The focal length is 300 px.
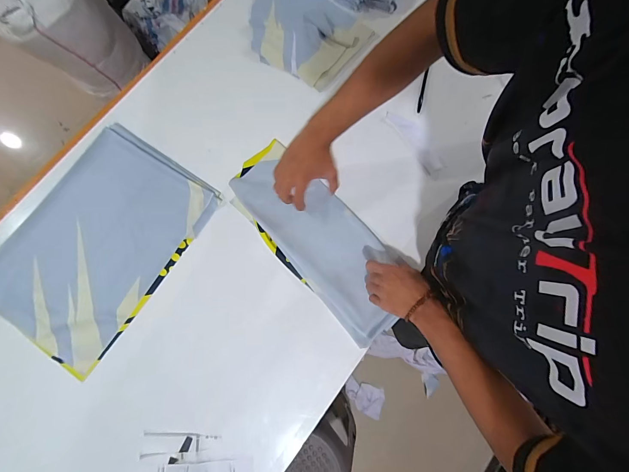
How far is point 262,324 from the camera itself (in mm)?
621

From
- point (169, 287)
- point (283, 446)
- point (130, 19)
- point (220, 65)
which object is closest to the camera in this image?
point (283, 446)

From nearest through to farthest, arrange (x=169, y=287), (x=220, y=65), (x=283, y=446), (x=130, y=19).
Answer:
(x=283, y=446) < (x=169, y=287) < (x=220, y=65) < (x=130, y=19)

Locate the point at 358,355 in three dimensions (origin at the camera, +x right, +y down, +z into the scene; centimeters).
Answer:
(8.5, 23.3, 58.6)

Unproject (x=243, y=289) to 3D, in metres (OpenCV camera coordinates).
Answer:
(-0.150, 0.113, 0.633)

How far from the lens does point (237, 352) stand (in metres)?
0.60

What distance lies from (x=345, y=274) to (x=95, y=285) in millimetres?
500

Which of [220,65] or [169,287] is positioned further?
[220,65]

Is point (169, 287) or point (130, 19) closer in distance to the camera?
point (169, 287)

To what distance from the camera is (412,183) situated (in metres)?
0.65

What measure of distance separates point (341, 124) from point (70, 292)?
612 millimetres

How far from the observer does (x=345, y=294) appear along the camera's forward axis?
0.60m

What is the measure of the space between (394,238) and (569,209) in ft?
1.33

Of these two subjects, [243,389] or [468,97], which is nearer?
[243,389]

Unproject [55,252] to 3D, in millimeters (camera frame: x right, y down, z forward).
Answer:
(-511, 33, 594)

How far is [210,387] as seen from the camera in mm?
576

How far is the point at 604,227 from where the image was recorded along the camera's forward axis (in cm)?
34.3

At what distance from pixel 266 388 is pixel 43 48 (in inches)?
49.99

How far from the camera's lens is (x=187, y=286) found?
61.7 cm

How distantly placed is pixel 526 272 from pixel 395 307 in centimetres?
27.5

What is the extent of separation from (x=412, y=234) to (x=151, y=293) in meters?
0.55

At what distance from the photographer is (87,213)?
60.8 cm

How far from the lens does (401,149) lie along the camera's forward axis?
2.161ft
